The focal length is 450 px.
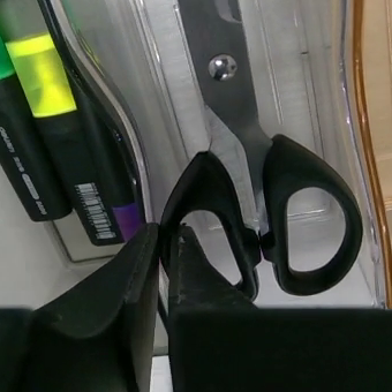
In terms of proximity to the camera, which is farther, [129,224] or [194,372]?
[129,224]

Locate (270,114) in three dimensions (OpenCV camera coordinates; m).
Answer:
(0.033, -0.036, 0.202)

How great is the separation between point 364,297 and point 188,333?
0.237 meters

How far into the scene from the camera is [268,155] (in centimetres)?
15.2

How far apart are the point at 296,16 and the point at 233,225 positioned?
3.63 inches

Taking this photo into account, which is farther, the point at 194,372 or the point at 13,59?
the point at 13,59

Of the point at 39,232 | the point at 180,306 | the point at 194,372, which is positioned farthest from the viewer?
the point at 39,232

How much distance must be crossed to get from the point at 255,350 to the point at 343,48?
12.9cm

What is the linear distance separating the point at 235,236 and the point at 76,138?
0.290ft

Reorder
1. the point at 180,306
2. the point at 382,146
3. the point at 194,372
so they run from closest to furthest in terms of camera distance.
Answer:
1. the point at 194,372
2. the point at 180,306
3. the point at 382,146

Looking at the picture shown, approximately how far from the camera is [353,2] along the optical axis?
0.408 feet

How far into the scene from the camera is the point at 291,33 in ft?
0.605

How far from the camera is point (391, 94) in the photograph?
193 mm

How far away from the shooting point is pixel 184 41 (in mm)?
190

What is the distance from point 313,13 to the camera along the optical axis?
0.180 meters

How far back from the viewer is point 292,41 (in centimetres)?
18.6

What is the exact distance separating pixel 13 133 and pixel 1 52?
35 millimetres

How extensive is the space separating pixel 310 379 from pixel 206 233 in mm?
210

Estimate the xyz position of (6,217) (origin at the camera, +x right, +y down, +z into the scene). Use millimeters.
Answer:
(-91, 10, 215)

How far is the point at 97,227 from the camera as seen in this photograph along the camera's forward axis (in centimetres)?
22.4

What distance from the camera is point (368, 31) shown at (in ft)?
0.596

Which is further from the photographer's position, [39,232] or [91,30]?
[39,232]

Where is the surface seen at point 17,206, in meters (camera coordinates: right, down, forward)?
(-0.090, 0.005, 0.225)
